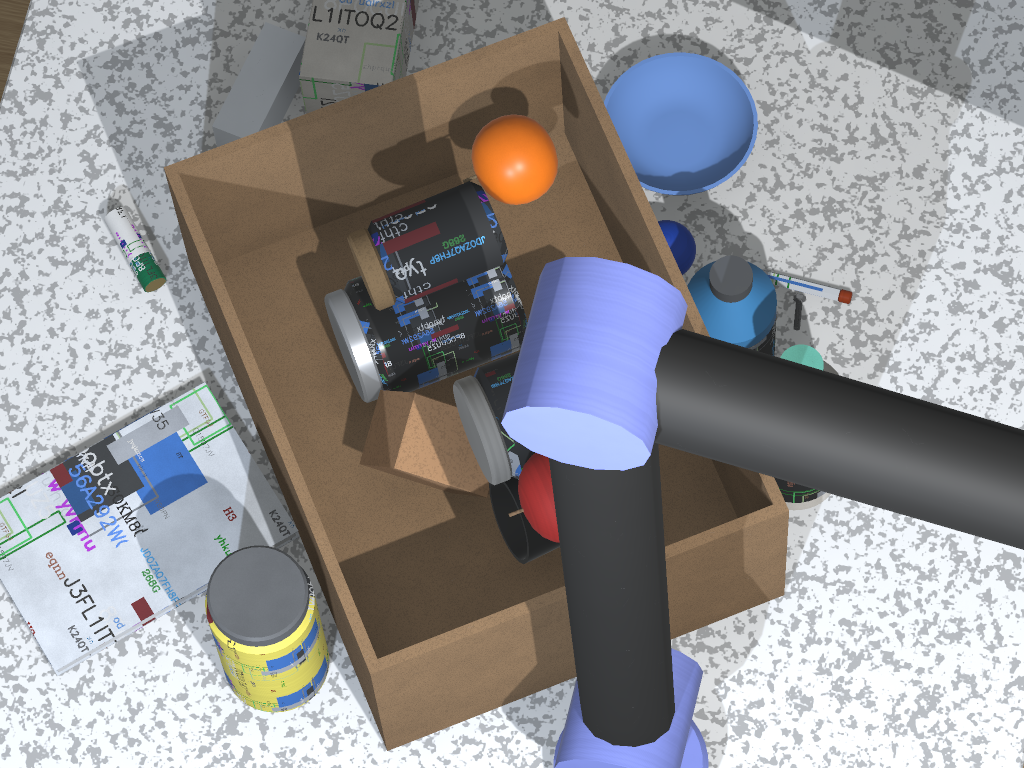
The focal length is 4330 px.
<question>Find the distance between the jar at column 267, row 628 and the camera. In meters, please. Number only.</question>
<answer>2.89</answer>
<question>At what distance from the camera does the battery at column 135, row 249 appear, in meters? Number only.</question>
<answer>3.15</answer>
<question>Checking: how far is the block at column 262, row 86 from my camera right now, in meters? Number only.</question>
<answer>3.16</answer>
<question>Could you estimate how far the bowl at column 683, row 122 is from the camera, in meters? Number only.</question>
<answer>3.18</answer>
